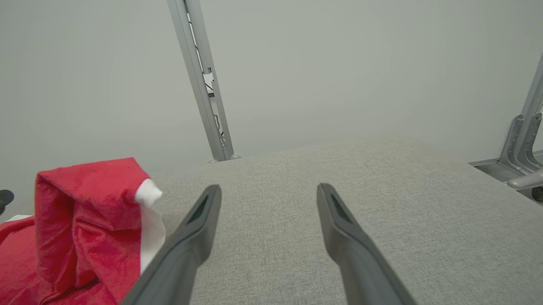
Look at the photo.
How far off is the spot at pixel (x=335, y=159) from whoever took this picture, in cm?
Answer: about 38.9 centimetres
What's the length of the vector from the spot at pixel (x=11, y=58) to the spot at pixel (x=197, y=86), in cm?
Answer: about 45.8 centimetres
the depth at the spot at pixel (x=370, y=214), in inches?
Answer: about 10.1 inches
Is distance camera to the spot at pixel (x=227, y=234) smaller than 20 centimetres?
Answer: no
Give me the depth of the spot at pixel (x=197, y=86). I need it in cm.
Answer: about 65.8 centimetres
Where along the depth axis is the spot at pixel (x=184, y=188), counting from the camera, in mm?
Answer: about 357 millimetres
